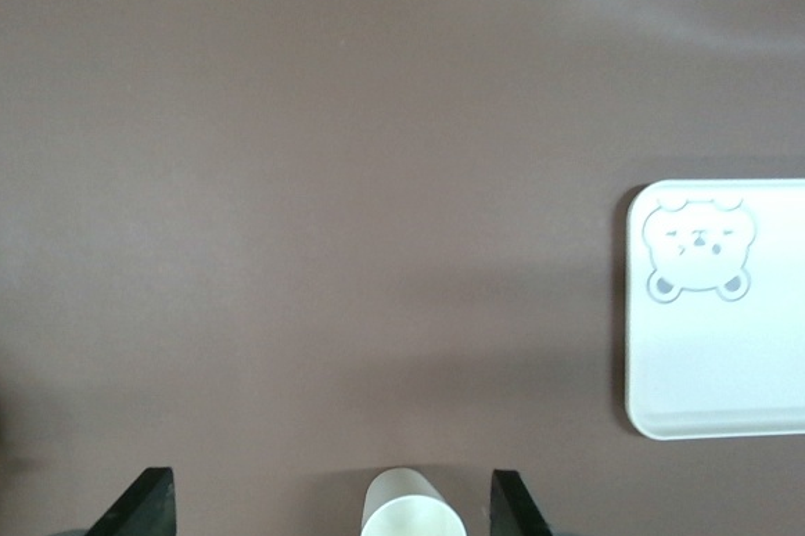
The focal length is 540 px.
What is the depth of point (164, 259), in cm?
43.9
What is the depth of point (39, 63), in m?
0.42
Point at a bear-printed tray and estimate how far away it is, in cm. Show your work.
Location: (714, 247)
Edge pixels: (715, 180), (715, 436)
Size in pixels = 436 - 180 = 256 px
Real size ≈ 22.4 cm
Distance from the camera = focal length * real size / size in pixels = 540 * 22.4 / 256 = 47.2 cm
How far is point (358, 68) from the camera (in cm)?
44.0
